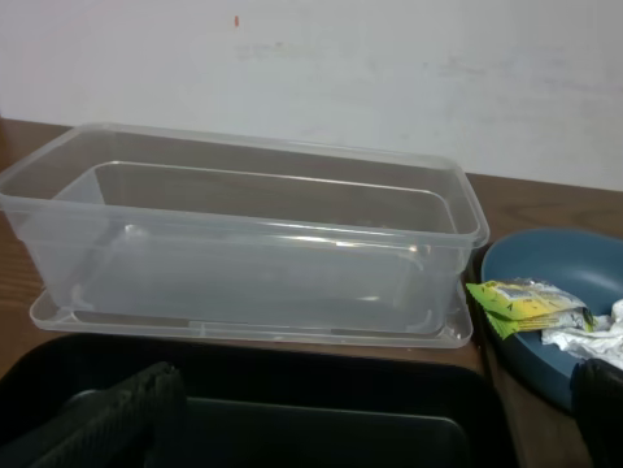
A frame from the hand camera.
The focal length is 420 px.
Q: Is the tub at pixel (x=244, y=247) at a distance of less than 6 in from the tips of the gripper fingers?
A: no
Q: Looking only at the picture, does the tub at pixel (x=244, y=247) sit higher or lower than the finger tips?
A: higher
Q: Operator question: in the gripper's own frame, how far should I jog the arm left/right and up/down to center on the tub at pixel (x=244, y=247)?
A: left: 3.3 in, down: 2.2 in
